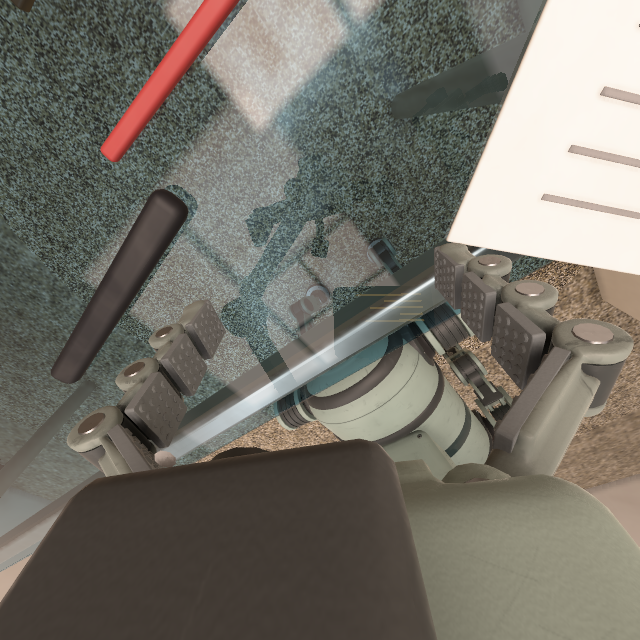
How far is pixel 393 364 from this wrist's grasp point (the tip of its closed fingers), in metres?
0.36

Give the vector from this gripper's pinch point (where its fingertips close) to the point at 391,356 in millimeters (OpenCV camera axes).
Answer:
(120, 76, 327)

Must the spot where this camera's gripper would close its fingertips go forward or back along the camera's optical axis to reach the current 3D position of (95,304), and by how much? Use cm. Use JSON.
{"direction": "forward", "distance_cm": 6.8}

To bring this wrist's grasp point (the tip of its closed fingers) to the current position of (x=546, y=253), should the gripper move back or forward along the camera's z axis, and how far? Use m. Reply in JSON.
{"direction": "forward", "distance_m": 0.063}

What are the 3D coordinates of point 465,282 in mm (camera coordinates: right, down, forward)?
(56, -15, 110)

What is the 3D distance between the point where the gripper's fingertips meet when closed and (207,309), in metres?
0.06

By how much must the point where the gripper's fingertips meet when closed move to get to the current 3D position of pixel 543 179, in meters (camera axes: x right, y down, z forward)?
(0.145, -0.077, 0.035)

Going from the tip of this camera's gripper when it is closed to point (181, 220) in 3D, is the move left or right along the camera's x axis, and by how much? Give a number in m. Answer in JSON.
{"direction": "left", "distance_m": 0.092}

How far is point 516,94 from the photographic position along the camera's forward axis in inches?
6.29

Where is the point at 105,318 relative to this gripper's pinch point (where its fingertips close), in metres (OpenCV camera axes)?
(-0.170, 0.013, 0.075)

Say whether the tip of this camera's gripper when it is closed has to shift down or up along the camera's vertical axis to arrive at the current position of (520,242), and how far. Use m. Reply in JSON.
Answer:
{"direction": "up", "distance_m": 0.042}

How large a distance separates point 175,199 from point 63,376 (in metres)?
0.21

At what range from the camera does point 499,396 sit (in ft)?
2.31

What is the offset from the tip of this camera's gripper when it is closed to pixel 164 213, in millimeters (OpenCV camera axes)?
(-100, -54, 31)

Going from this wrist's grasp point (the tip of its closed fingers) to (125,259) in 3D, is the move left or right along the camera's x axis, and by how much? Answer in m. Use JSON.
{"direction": "left", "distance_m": 0.136}

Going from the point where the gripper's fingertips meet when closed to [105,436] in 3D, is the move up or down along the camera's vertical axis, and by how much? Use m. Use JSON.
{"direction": "down", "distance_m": 0.049}

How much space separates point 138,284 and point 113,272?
17 mm

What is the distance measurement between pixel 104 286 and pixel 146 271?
0.04 meters

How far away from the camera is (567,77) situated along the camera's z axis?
0.511ft

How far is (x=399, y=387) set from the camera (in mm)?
474
